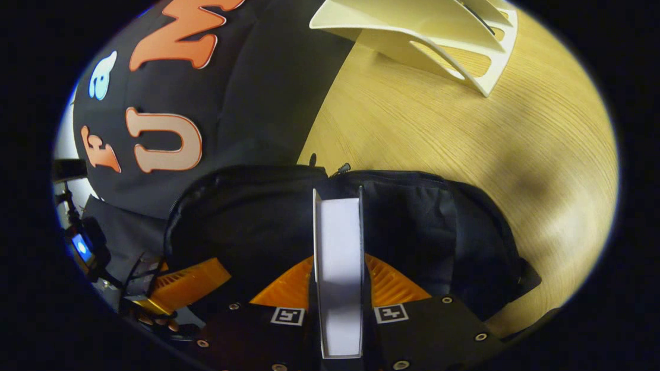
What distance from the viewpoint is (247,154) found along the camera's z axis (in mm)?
638

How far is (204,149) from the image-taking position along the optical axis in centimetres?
53.9

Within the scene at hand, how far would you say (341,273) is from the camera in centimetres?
11.6

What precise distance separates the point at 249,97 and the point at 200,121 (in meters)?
0.18

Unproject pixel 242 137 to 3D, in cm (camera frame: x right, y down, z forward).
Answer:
(-29.1, -17.8, 57.0)

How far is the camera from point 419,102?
0.773ft

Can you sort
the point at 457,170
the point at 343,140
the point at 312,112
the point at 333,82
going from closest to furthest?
the point at 457,170
the point at 343,140
the point at 333,82
the point at 312,112

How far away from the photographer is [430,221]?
18.7 centimetres

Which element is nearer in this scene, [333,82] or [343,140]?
[343,140]

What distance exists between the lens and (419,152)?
0.785 feet

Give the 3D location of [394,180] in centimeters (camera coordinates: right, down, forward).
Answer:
(8.3, -0.7, 23.8)

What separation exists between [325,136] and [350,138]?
5.63 inches

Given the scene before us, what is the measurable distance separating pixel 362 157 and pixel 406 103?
146 mm

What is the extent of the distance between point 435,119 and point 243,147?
59.1cm

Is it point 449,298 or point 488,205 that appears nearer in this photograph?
point 449,298

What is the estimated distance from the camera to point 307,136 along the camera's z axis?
0.68 meters

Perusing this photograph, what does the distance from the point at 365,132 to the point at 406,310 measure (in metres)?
0.35

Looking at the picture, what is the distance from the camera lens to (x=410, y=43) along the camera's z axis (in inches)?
5.29

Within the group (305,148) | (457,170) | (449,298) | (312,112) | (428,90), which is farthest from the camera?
(305,148)

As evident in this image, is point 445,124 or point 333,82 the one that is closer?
point 445,124

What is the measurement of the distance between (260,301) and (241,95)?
1.846 feet

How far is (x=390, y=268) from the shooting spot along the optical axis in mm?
114

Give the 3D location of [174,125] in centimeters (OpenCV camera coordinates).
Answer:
(-48.1, -20.5, 41.8)
